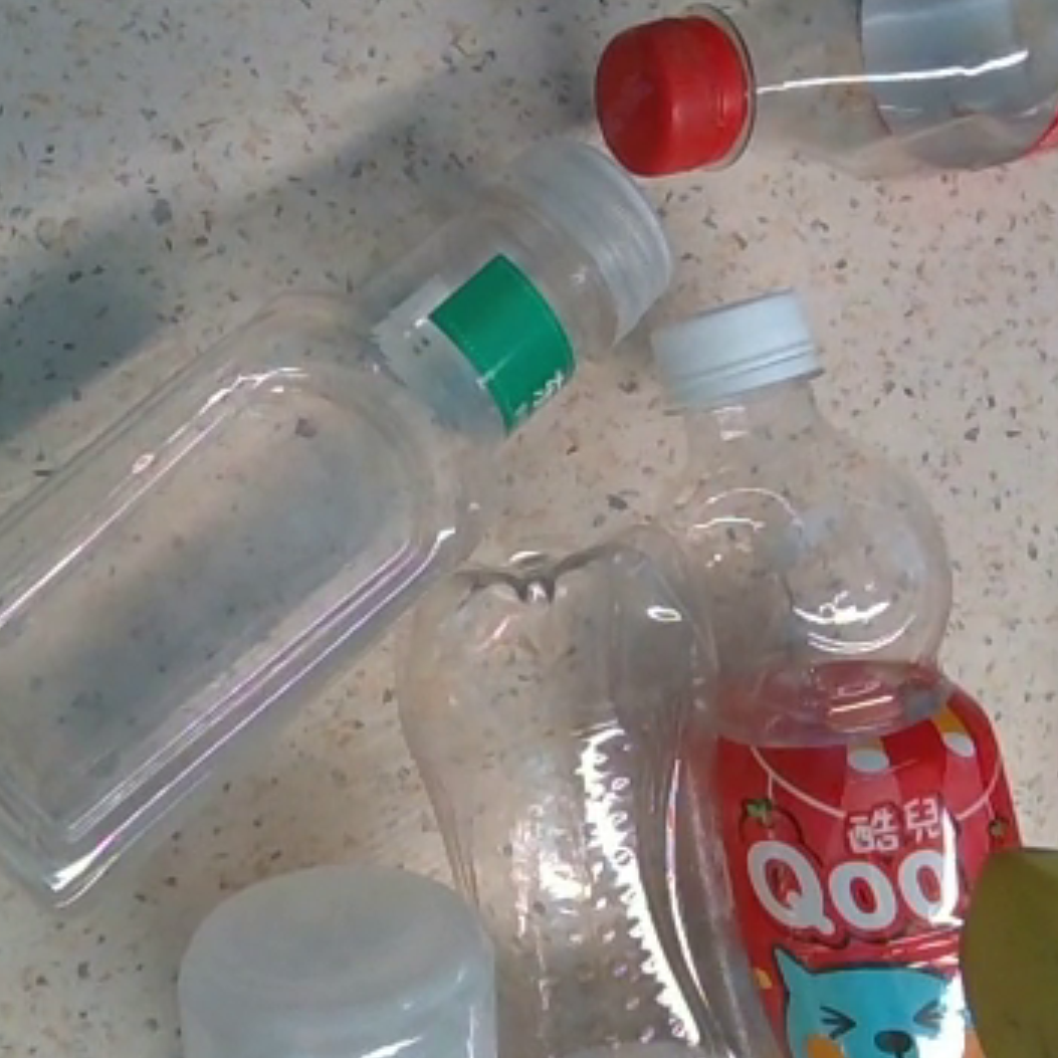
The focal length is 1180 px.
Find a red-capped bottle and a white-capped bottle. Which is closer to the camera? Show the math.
Red-capped bottle: pixel (966, 28), depth ≈ 22.9 cm
White-capped bottle: pixel (336, 1026), depth ≈ 18.8 cm
Comparison: 18.8 < 22.9
Closer: white-capped bottle
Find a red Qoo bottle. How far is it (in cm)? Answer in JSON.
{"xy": [860, 857], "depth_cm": 21.4}
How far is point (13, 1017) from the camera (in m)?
0.23
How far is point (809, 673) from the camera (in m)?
0.23
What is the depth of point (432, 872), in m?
0.26
